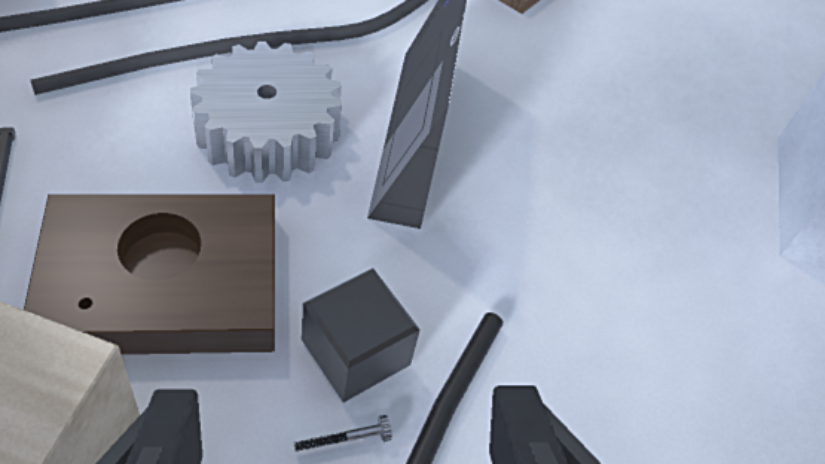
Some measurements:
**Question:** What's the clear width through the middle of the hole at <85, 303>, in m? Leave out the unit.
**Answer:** 0.004

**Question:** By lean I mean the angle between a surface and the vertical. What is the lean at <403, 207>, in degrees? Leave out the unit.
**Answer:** 0

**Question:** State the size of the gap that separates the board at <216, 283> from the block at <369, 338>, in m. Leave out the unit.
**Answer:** 0.008

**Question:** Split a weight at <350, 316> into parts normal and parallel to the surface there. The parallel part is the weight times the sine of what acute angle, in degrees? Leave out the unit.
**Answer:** 0

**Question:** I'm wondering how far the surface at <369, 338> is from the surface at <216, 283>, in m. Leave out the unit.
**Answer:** 0.051

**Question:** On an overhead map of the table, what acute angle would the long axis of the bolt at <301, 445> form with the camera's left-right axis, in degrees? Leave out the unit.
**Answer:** 16

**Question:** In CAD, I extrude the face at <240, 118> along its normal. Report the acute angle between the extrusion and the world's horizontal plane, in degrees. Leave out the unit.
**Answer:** 90

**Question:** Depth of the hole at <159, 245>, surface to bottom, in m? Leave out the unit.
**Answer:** 0.010

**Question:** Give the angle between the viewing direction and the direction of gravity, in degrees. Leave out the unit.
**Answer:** 37

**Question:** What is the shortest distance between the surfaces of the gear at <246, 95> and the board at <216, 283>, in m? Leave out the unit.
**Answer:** 0.015

